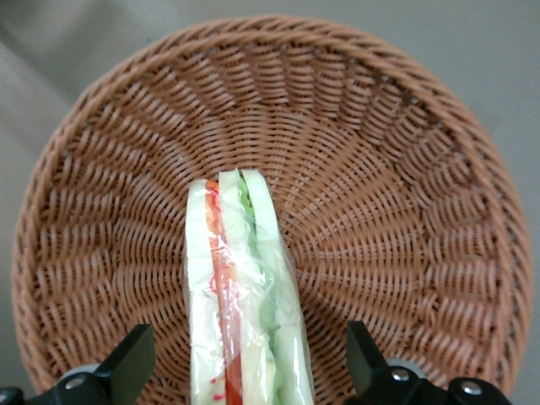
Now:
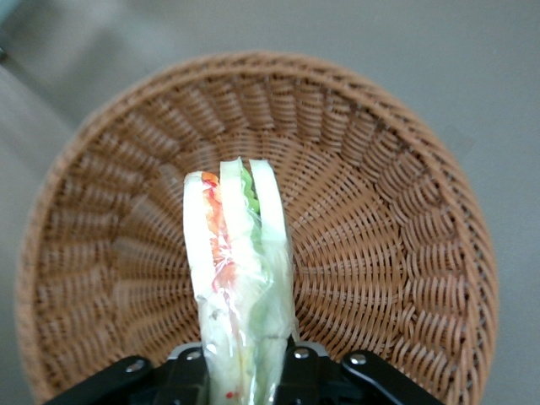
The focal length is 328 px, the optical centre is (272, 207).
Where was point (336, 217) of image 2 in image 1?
[354, 198]
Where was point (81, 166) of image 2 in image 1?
[80, 141]
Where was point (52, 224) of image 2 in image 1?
[50, 204]
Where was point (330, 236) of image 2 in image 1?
[348, 219]
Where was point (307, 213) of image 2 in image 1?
[324, 195]
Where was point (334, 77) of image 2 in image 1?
[358, 44]
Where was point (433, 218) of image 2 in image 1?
[461, 200]
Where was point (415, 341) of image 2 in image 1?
[437, 330]
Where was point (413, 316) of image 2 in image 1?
[434, 304]
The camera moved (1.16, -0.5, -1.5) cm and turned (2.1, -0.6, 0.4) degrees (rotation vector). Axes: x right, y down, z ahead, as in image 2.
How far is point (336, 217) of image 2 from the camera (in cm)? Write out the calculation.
Same point in image 1: (354, 198)
Lens distortion: small
Corrected for the turn = (354, 198) rotated by (-2.1, 0.6, -0.4) degrees = (358, 209)
Parallax in x = 358 - 336 = 22 px
Pixels from centre = 358 - 272 = 86 px
Depth = (focal length * move right - pixels from centre * move ahead) / parallax = (328 * 1.16 - 86 * (-1.5)) / 22 = (380.48 - (-129)) / 22 = 509.48 / 22 = 23.2 cm
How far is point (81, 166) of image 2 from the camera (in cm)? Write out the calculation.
Same point in image 1: (80, 141)
Lens distortion: small
Corrected for the turn = (80, 141) rotated by (-2.1, 0.6, -0.4) degrees = (85, 155)
Parallax in y = 155 - 166 = -11 px
Pixels from centre = 155 - 207 = -52 px
Depth = (focal length * move down - pixels from centre * move ahead) / parallax = (328 * (-0.5) - (-52) * (-1.5)) / (-11) = (-164 - 78) / (-11) = -242 / (-11) = 22.0 cm
